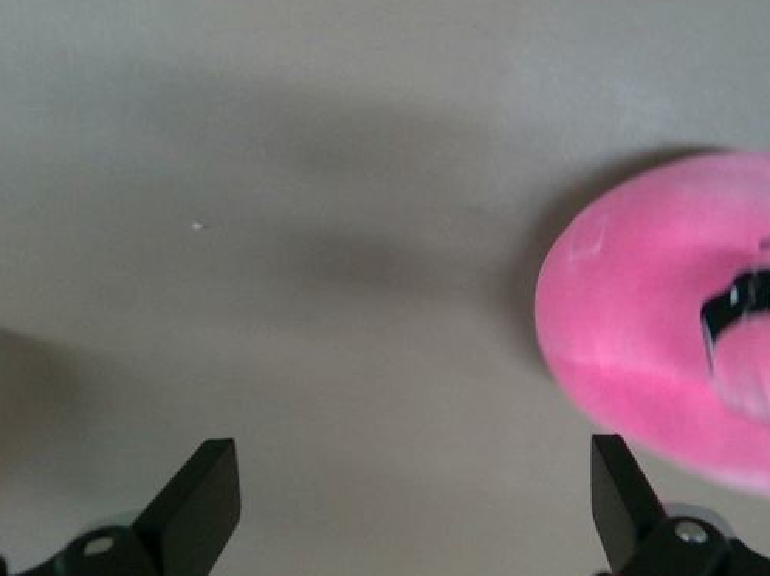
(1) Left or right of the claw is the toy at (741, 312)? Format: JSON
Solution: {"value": "right"}
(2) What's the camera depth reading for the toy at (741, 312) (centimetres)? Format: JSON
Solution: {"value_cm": 19.3}
